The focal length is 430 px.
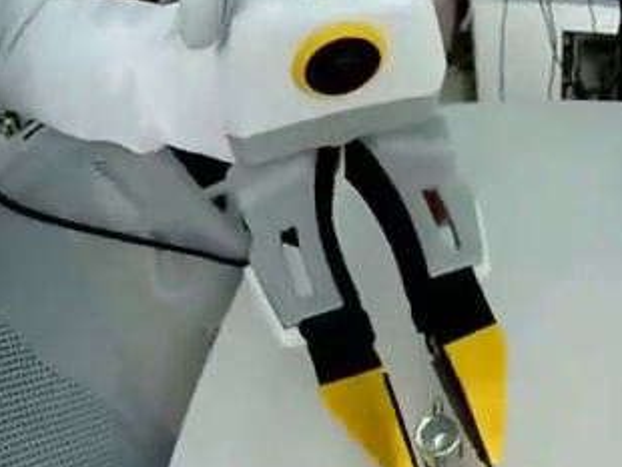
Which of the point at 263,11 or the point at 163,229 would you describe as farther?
the point at 163,229

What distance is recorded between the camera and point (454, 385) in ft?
0.410

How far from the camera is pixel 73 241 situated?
0.830ft

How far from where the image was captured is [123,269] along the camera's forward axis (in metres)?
0.273

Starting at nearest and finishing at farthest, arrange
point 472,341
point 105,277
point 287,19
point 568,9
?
point 287,19 → point 472,341 → point 105,277 → point 568,9

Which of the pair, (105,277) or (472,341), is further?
(105,277)

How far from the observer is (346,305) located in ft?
0.439

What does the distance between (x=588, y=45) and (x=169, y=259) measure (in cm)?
253.7

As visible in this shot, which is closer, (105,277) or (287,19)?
(287,19)

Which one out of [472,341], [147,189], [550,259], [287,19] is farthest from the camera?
[147,189]

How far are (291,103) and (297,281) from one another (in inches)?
2.22

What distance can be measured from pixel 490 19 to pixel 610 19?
22.07 inches

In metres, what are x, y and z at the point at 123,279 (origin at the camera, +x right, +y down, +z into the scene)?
(-0.130, 0.026, 0.271)

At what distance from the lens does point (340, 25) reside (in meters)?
0.104

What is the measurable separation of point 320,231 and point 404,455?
7.9 centimetres

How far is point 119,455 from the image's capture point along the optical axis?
0.732ft

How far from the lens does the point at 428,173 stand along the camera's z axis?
15.1cm

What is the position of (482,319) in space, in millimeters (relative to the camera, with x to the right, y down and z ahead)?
(55, 28, 127)

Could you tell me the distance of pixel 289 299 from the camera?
0.138m

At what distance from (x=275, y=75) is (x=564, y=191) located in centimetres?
27.1

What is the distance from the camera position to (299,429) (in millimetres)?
193

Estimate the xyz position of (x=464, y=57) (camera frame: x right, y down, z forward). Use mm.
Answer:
(1146, -1478, 3123)

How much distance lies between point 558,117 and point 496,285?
0.295m
